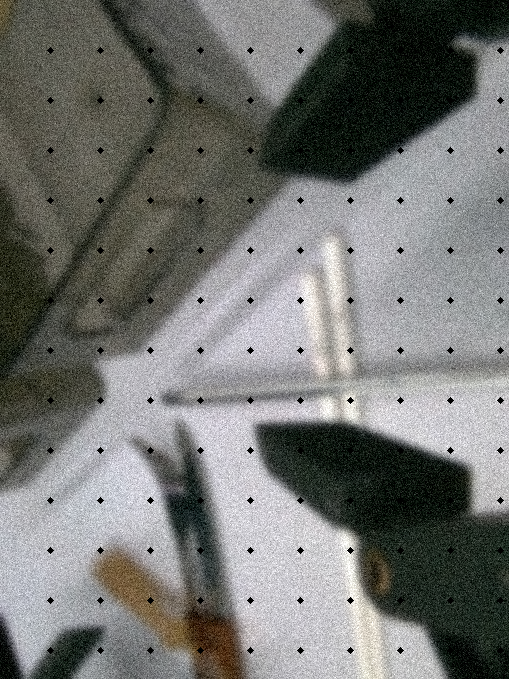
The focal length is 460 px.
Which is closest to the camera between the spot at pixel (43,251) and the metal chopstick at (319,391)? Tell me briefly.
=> The metal chopstick at (319,391) is nearer.
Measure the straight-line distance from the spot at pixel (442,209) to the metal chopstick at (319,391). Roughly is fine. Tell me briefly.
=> I'd say 8 cm.
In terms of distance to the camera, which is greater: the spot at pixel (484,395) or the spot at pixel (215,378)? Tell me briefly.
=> The spot at pixel (215,378) is the more distant one.
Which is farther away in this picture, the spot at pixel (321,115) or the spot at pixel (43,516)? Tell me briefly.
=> The spot at pixel (43,516) is further away.
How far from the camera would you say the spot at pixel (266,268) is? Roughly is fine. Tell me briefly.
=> Roughly 21 cm from the viewpoint.
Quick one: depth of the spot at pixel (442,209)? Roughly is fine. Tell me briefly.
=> Looks like 16 cm.
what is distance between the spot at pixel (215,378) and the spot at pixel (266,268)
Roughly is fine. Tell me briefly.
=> I get 6 cm.
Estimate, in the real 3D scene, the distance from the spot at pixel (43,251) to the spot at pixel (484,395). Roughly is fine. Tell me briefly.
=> Approximately 24 cm.
